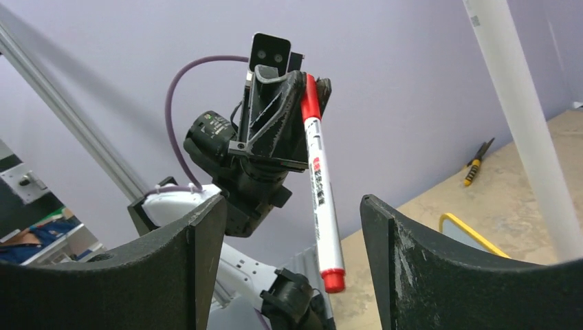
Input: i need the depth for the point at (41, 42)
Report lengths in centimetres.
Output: 65.3 centimetres.
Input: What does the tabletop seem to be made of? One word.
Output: Wood
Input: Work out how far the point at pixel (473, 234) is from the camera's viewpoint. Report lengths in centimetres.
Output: 28.3 centimetres.
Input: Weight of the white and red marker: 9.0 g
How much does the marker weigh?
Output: The marker weighs 9.0 g.
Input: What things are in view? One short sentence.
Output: A robot arm holding a white and red marker, black gripper fingers, a yellow and black tool, a yellow-edged object and a white post are in view.
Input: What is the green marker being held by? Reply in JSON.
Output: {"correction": "the marker is white and red, not green", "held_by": "a robot gripper"}
